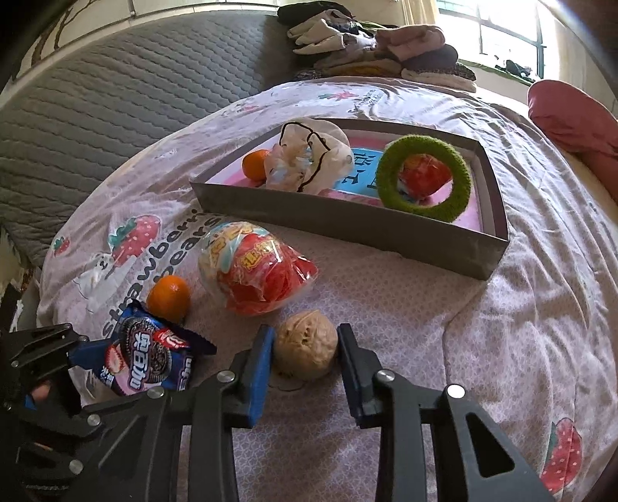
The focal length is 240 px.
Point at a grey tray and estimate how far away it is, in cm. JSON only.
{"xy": [348, 227], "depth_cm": 17.0}
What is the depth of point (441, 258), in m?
0.146
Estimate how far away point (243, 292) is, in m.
0.116
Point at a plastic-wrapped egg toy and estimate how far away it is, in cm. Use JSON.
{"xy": [255, 270], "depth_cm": 11.5}
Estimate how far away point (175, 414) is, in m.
0.061
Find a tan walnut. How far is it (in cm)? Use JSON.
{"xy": [305, 348], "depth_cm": 10.1}
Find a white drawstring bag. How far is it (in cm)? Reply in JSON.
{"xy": [312, 159], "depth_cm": 20.7}
